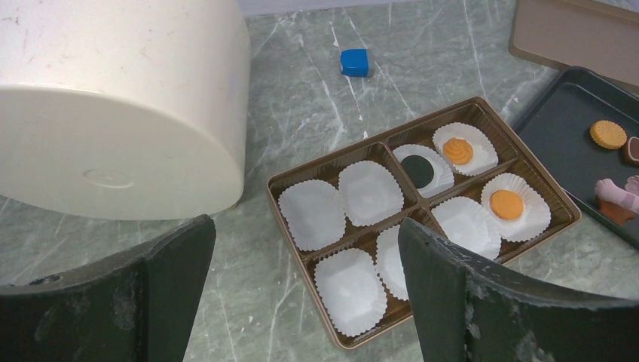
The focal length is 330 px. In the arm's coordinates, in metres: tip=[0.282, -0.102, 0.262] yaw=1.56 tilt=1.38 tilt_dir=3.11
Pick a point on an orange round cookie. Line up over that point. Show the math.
Orange round cookie: at (506, 204)
Spot straight below the gripper: (297, 302)
Offset right in the picture ≈ 0.268 m
Offset up in the picture ≈ 0.122 m
Picture right, in the arm's axes = (cos(yaw), sin(yaw)) = (cos(1.56), sin(1.56)) = (0.011, 1.000)
Picture up, in the arm's axes = (-sin(yaw), cos(yaw)) = (-1.000, 0.011)
Move = offset right * picture right + offset up * picture up = 0.268 * (0.011, 1.000) + 0.122 * (-1.000, 0.011) = (-0.119, 0.269) m
Target = tip + move = (0.282, -0.102) + (-0.119, 0.269) = (0.163, 0.167) m
Distance to move = sqrt((-0.119)^2 + 0.269^2) = 0.294 m
Already lined up (within 0.02 m)? 0.294 >= 0.02, so no
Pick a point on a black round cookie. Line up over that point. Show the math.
Black round cookie: at (418, 167)
Spot straight below the gripper: (297, 302)
Offset right in the picture ≈ 0.156 m
Offset up in the picture ≈ 0.172 m
Picture right, in the arm's axes = (cos(yaw), sin(yaw)) = (cos(1.56), sin(1.56)) = (0.011, 1.000)
Picture up, in the arm's axes = (-sin(yaw), cos(yaw)) = (-1.000, 0.011)
Move = offset right * picture right + offset up * picture up = 0.156 * (0.011, 1.000) + 0.172 * (-1.000, 0.011) = (-0.170, 0.158) m
Target = tip + move = (0.282, -0.102) + (-0.170, 0.158) = (0.112, 0.056) m
Distance to move = sqrt((-0.170)^2 + 0.158^2) = 0.232 m
Already lined up (within 0.02 m)? 0.232 >= 0.02, so no
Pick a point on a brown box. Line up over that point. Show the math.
Brown box: at (471, 112)
Spot straight below the gripper: (297, 302)
Offset right in the picture ≈ 0.232 m
Offset up in the picture ≈ 0.248 m
Picture right, in the arm's axes = (cos(yaw), sin(yaw)) = (cos(1.56), sin(1.56)) = (0.011, 1.000)
Picture up, in the arm's axes = (-sin(yaw), cos(yaw)) = (-1.000, 0.011)
Move = offset right * picture right + offset up * picture up = 0.232 * (0.011, 1.000) + 0.248 * (-1.000, 0.011) = (-0.245, 0.235) m
Target = tip + move = (0.282, -0.102) + (-0.245, 0.235) = (0.037, 0.133) m
Distance to move = sqrt((-0.245)^2 + 0.235^2) = 0.339 m
Already lined up (within 0.02 m)? 0.339 >= 0.02, so no
